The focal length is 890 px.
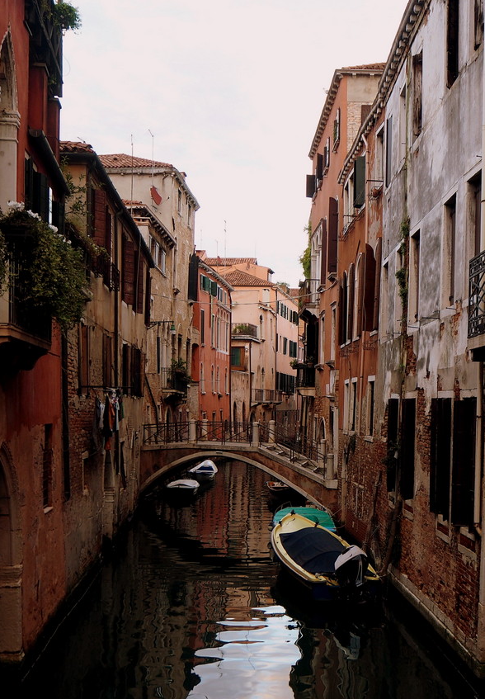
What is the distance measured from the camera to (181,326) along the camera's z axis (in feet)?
114

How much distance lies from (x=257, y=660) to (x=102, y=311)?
825cm

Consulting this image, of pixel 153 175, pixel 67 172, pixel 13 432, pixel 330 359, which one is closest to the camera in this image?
pixel 13 432

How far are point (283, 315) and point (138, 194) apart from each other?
3298cm

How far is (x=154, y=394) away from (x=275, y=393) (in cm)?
2694

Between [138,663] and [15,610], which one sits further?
[138,663]

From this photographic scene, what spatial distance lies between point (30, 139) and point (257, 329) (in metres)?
45.2

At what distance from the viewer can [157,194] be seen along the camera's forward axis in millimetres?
31154

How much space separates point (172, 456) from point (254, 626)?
12798mm

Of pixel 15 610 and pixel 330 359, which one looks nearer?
pixel 15 610

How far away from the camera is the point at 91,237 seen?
1648 cm

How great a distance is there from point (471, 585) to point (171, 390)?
21.7 metres

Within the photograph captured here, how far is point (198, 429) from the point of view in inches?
1022

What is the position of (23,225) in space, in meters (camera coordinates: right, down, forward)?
(-1.78, -1.00, 7.27)

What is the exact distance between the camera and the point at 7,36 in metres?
8.52

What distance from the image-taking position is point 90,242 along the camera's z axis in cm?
1460

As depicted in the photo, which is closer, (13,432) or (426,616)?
(13,432)

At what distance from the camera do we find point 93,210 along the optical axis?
17015 mm

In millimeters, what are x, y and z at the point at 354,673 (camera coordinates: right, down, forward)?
(1328, 3850, 10553)

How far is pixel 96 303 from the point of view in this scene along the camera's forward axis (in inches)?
655

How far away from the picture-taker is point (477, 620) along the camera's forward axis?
899cm

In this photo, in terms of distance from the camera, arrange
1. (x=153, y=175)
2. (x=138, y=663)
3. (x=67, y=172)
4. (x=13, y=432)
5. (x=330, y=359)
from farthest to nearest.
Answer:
1. (x=153, y=175)
2. (x=330, y=359)
3. (x=67, y=172)
4. (x=138, y=663)
5. (x=13, y=432)

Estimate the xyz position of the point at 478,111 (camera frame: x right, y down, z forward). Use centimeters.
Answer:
(254, -255, 948)
